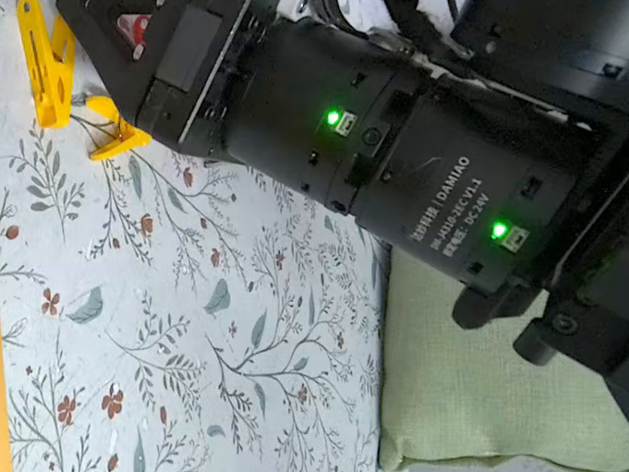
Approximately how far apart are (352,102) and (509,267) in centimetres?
6.6

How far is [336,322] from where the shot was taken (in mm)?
611

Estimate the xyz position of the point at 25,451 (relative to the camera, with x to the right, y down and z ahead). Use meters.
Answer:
(-0.122, 0.091, 0.252)

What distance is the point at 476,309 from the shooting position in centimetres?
23.5

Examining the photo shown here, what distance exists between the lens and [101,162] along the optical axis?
1.013 ft

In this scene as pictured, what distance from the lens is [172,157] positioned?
373mm

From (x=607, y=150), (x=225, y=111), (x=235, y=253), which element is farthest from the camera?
(x=235, y=253)

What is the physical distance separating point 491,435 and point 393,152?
522 mm

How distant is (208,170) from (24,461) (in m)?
0.22

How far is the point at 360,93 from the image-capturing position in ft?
0.76

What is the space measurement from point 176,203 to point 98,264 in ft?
0.27

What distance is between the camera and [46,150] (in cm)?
27.2

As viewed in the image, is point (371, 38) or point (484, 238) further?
point (371, 38)

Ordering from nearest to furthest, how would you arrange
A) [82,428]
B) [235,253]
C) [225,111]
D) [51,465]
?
[225,111] < [51,465] < [82,428] < [235,253]

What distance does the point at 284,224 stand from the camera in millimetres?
517

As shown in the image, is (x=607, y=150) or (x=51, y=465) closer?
(x=607, y=150)

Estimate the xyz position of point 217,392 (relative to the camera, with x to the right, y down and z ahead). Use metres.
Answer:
(-0.061, 0.095, 0.413)

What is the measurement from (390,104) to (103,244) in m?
0.15

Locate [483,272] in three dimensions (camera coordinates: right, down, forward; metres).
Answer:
(0.046, 0.011, 0.227)

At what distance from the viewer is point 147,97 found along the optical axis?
238 mm

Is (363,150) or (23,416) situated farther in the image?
(23,416)

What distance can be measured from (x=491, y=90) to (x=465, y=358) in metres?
0.48

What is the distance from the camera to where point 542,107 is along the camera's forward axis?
227 millimetres
